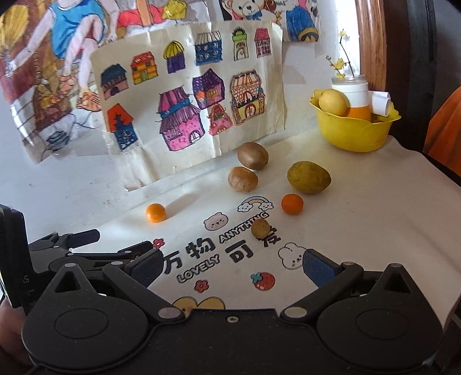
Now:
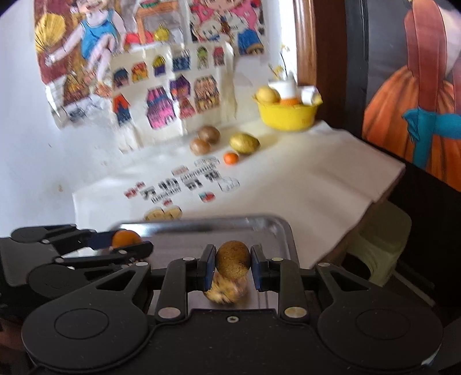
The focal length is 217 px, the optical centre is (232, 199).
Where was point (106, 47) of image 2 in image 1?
[88, 35]
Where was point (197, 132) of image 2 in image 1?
[235, 152]
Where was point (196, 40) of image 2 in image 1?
[229, 18]
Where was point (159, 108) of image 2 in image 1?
[179, 121]
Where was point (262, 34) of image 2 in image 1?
[315, 15]
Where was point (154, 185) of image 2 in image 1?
[180, 250]
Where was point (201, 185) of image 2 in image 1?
[251, 254]
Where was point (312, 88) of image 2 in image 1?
[384, 94]
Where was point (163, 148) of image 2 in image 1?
[188, 176]
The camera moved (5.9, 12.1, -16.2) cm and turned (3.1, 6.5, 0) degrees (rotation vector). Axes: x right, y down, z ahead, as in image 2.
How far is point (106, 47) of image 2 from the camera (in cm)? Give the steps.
In image 1: (88, 35)
Lens distortion: too large to triangulate
Estimated depth ≈ 34.6 cm
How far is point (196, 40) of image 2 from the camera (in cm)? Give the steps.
In image 1: (229, 18)
Lens distortion: too large to triangulate
Estimated depth ≈ 46.4 cm
